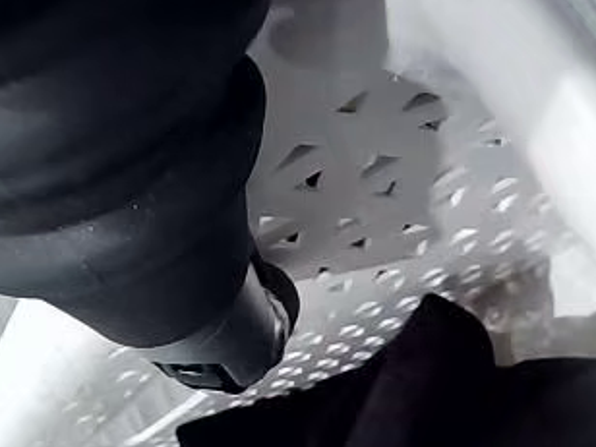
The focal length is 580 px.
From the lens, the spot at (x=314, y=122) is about 0.098 m away.
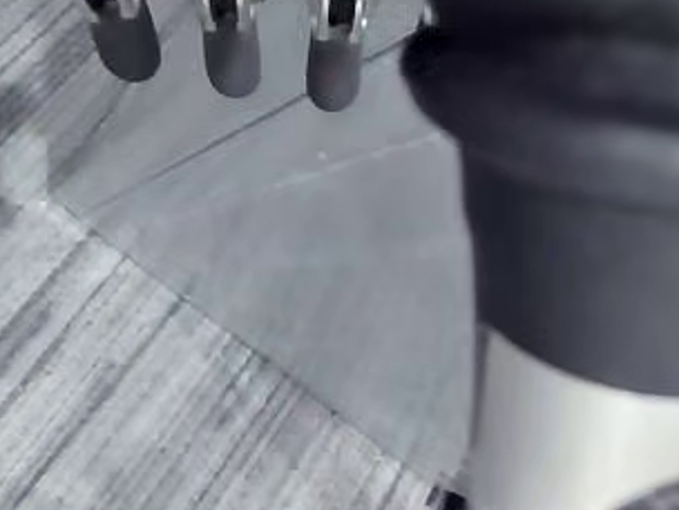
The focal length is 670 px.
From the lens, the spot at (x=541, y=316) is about 0.067 m away.
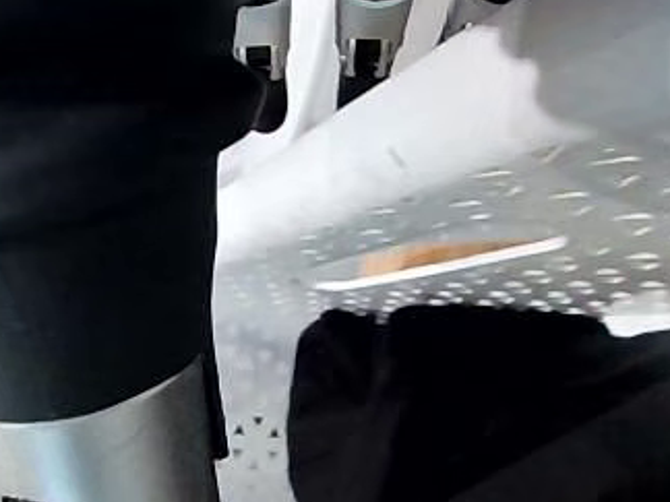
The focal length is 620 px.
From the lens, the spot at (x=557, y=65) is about 0.086 m away.
